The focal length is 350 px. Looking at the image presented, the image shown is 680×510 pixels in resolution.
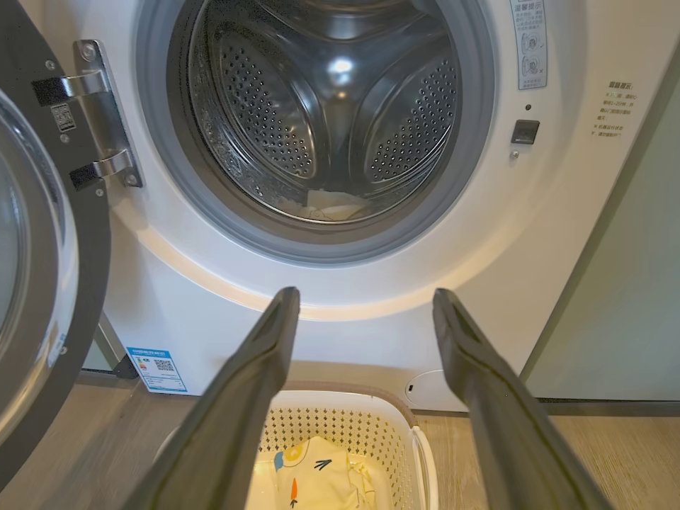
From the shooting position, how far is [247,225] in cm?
41.1

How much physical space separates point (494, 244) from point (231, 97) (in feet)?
1.100

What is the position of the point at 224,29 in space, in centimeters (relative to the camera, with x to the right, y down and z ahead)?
(-11.3, -22.2, 33.9)

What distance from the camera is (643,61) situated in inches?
9.99

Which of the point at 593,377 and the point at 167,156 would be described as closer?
the point at 167,156

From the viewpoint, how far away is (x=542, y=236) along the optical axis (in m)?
0.359

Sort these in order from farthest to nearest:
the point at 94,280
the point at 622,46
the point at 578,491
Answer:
the point at 94,280, the point at 622,46, the point at 578,491

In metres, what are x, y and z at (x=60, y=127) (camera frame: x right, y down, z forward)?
(-0.232, -0.106, 0.295)

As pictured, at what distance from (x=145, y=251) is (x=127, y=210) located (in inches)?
1.94

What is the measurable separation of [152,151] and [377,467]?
51.2cm

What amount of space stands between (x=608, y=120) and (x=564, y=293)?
0.212 m

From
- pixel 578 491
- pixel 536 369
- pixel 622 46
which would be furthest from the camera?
pixel 536 369

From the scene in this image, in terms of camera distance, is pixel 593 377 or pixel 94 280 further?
pixel 593 377

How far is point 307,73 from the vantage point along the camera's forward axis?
36.2 centimetres

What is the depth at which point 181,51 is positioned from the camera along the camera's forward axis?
1.071 feet

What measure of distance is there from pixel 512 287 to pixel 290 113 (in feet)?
1.084

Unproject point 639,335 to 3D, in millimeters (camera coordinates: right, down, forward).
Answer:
(416, 113, 444)

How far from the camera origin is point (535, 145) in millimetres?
320

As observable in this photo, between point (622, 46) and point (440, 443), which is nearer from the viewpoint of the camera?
point (622, 46)

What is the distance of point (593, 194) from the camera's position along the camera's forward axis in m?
0.327

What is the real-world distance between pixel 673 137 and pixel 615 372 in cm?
37.4

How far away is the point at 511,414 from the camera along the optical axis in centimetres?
6.9

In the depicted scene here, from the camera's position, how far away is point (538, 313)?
0.429 meters
